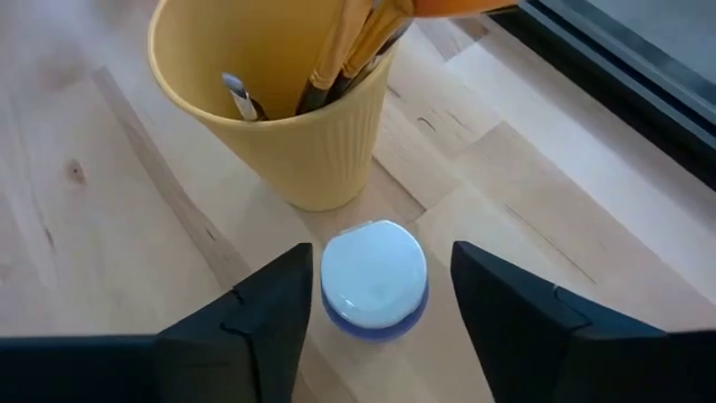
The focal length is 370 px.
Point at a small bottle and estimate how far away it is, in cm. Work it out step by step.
Pixel: (373, 293)
Opposite edges: (321, 285), (428, 276)
Size in the image = √((428 - 321)² + (285 - 276)²) = 107 px
Physical size ≈ 2.6 cm
Distance from the camera = focal length × physical size / size in the image = 370 × 2.6 / 107 = 9.0 cm
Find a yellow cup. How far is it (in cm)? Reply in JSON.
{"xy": [293, 133], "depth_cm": 10.6}
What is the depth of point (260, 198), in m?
0.208
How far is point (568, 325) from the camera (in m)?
0.060
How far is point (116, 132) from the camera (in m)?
0.230
